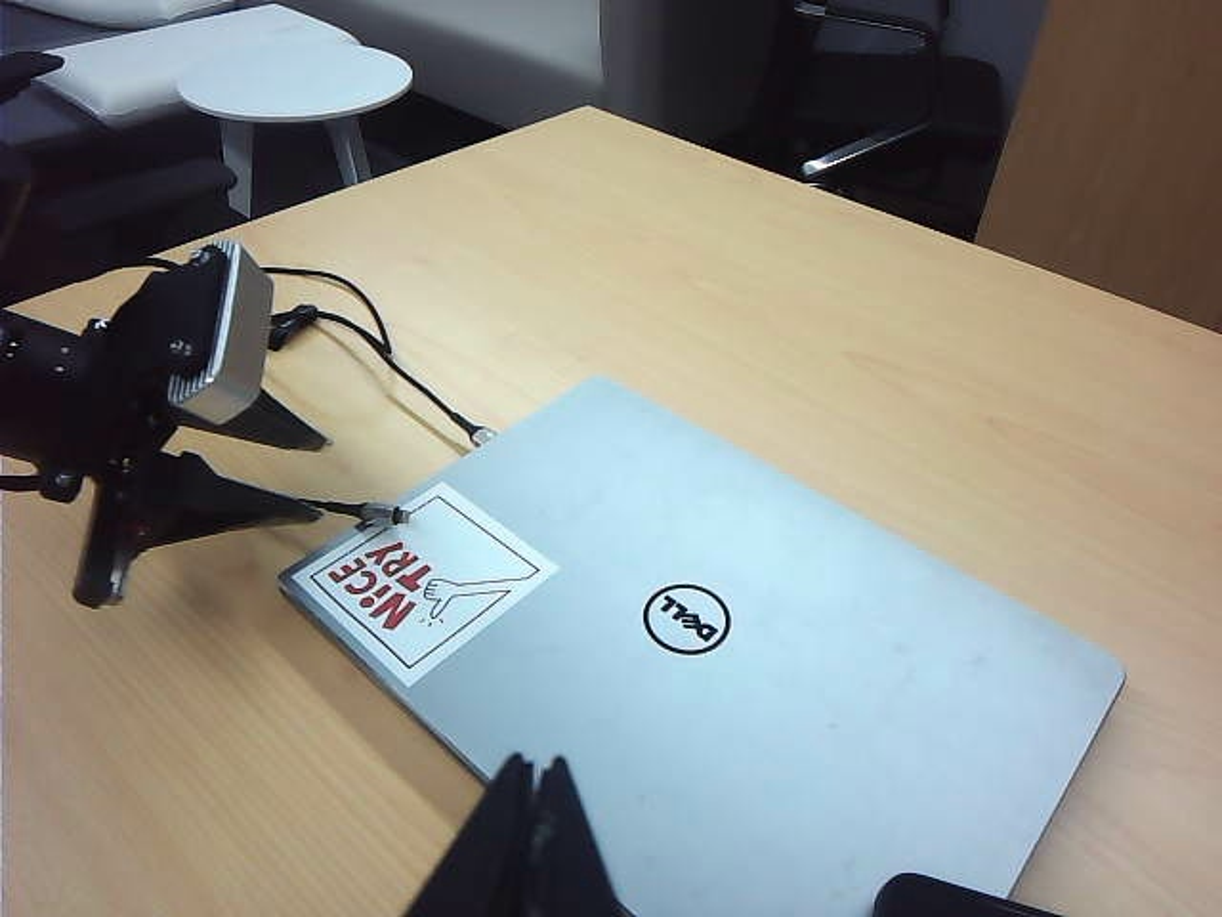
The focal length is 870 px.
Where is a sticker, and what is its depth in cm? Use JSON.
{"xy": [422, 579], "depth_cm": 41.4}
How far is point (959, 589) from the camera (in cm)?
41.9
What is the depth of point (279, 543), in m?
0.457
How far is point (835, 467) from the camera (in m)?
0.515
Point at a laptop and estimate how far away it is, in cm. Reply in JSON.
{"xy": [764, 629], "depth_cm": 39.8}
